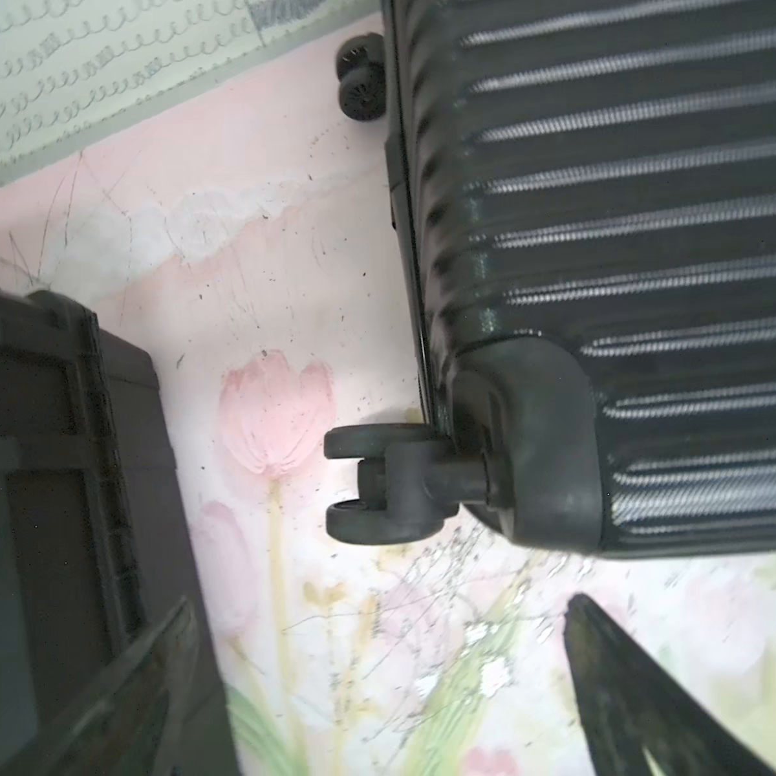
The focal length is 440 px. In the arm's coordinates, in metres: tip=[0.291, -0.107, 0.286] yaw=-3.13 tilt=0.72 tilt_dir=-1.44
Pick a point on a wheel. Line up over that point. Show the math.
Wheel: pixel (366, 531)
Where the gripper would land: (420, 530)
Error right in the image ≈ -0.015 m
Error up in the image ≈ 0.013 m
Image right, in the arm's axes = (cos(yaw), sin(yaw)) = (cos(-3.13), sin(-3.13)) = (-1.000, -0.012)
Image up, in the arm's axes = (-sin(yaw), cos(yaw)) = (0.012, -1.000)
Move = error right × image right + error up × image up = -0.015 × (-1.000, -0.012) + 0.013 × (0.012, -1.000) = (0.015, -0.013) m
New position = tip + move = (0.291, -0.107) + (0.015, -0.013) = (0.306, -0.120) m
Length of the move = √(0.015² + (-0.013)²) = 0.01985 m
Lined up to begin with (within 0.02 m)? 0.01985 < 0.02, so yes
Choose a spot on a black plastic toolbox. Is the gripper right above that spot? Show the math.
Black plastic toolbox: pixel (8, 545)
Where the gripper would land: (420, 530)
Error right in the image ≈ -0.207 m
Error up in the image ≈ 0.003 m
Image right, in the arm's axes = (cos(yaw), sin(yaw)) = (cos(-3.13), sin(-3.13)) = (-1.000, -0.012)
Image up, in the arm's axes = (-sin(yaw), cos(yaw)) = (0.012, -1.000)
Move = error right × image right + error up × image up = -0.207 × (-1.000, -0.012) + 0.003 × (0.012, -1.000) = (0.207, -0.001) m
New position = tip + move = (0.291, -0.107) + (0.207, -0.001) = (0.498, -0.108) m
Length of the move = √(0.207² + (-0.001)²) = 0.207 m
Lined up (within 0.02 m)? 0.207 ≥ 0.02, so no
